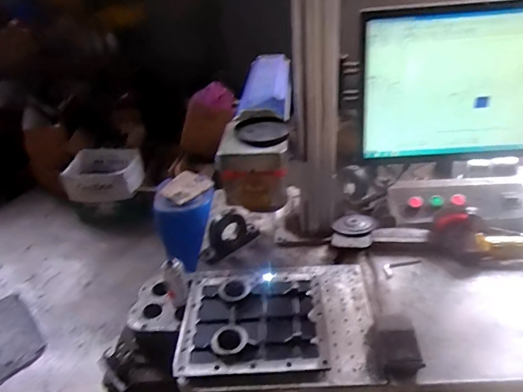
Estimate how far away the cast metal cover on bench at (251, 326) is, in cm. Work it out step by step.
Edge pixels: (174, 351), (328, 342)
Actual size ~ 27.3 cm
Size in pixels = sqrt((328 - 174)**2 + (351 - 342)**2) = 154 px
Focal length ~ 410 px
Distance from the camera = focal length * actual size / size in pixels = 410 * 27.3 / 154 = 72.7 cm
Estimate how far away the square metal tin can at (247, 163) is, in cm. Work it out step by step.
Edge pixels: (260, 113), (260, 212)
Actual size ~ 16.1 cm
Size in pixels = 212 - 113 = 99 px
Distance from the camera = focal length * actual size / size in pixels = 410 * 16.1 / 99 = 66.7 cm
